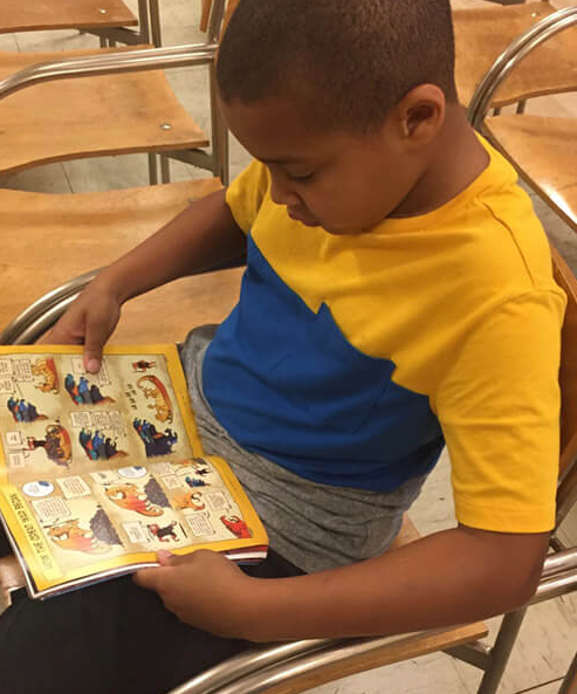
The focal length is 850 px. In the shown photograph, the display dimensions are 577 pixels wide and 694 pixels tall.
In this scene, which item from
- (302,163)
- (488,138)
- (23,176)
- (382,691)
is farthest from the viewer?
(23,176)

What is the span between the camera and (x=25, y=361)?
0.87 metres

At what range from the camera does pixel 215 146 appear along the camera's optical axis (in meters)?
1.34

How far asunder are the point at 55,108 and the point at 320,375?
100 centimetres

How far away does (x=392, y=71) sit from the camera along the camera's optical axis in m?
0.53

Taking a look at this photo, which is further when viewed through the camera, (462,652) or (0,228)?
(0,228)

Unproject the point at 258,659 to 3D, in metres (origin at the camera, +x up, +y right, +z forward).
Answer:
(-0.24, -0.02, 0.67)

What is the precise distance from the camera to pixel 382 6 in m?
0.52

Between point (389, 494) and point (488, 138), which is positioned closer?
point (389, 494)

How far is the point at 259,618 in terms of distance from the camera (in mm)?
659

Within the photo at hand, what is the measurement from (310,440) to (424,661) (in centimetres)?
63

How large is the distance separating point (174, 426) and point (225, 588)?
25cm

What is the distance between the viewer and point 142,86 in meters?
1.58

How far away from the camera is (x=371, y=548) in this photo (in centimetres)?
80

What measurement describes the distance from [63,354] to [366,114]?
485 millimetres

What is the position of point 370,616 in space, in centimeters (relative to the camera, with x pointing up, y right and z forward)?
(-20, 6, 65)

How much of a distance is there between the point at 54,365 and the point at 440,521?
790mm

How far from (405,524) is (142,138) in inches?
32.1

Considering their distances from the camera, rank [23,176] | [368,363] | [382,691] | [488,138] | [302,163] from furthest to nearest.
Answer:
[23,176] > [488,138] > [382,691] > [368,363] > [302,163]

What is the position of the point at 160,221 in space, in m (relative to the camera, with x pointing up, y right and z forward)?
(0.19, -0.19, 1.27)

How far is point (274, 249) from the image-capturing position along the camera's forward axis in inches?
31.2

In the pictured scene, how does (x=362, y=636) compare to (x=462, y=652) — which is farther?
(x=462, y=652)

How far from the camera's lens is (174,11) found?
2894 mm
